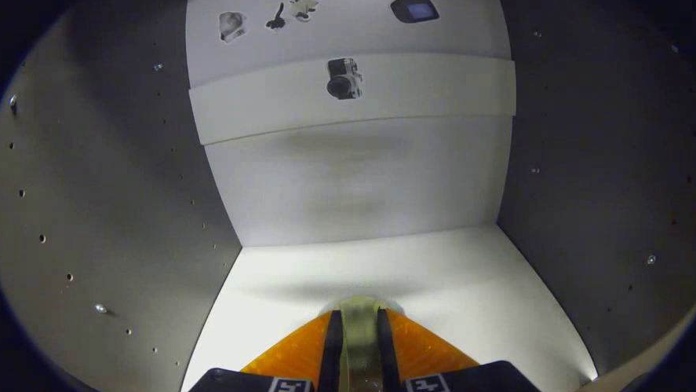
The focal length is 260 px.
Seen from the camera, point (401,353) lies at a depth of 87mm.
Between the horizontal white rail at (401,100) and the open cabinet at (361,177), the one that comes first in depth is the horizontal white rail.
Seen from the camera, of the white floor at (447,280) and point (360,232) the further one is point (360,232).
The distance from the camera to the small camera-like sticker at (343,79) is 218mm.
